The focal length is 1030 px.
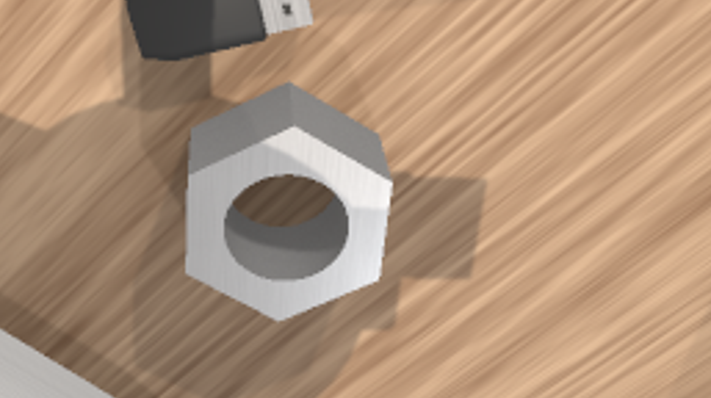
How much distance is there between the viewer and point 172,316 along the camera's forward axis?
0.758ft

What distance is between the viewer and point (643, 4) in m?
0.205

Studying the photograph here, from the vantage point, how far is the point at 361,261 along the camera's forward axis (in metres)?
0.204

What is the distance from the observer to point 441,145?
216 mm

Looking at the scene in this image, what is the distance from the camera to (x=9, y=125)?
20.3 centimetres

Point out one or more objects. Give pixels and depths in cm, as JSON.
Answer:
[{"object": "plug", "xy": [217, 4], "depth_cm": 18.5}, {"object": "nut", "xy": [300, 250], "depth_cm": 21.4}]

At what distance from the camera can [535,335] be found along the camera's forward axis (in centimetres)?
24.4

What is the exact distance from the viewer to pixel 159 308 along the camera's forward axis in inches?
9.04

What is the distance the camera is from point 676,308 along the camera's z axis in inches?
9.60
